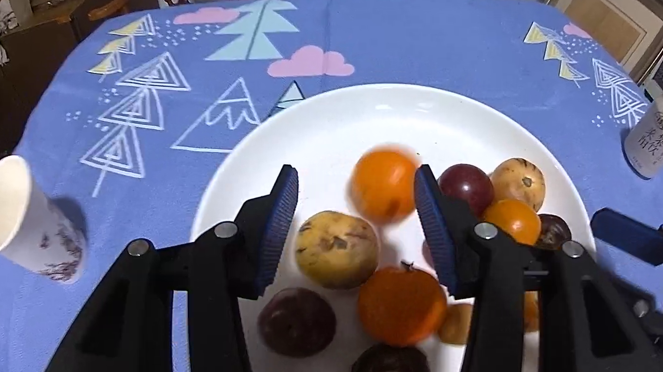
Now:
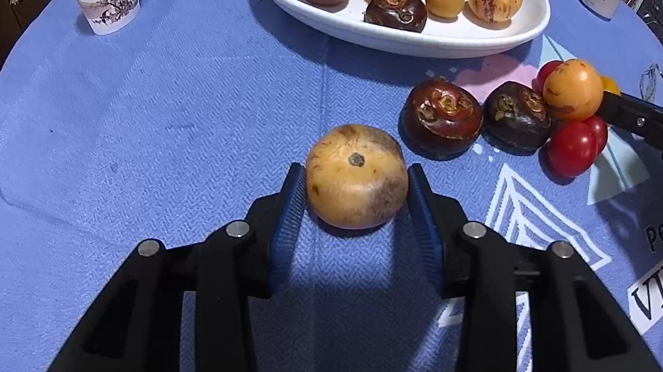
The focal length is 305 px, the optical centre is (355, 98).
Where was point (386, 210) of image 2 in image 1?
out of view
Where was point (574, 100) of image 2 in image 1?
out of view
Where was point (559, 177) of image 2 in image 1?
out of view
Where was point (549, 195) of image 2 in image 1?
out of view
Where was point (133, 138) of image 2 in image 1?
out of view
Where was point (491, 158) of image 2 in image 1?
out of view
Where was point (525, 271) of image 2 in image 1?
on the gripper
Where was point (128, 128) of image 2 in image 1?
out of view
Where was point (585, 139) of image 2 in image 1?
out of view
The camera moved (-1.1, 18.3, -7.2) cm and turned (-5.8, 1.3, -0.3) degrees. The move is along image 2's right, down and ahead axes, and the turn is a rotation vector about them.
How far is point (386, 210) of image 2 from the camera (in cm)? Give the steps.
In image 1: out of view, so can't triangulate
Depth ~ 10.9 cm
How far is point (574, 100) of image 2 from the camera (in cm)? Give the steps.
In image 1: out of view, so can't triangulate
Depth ~ 14.0 cm
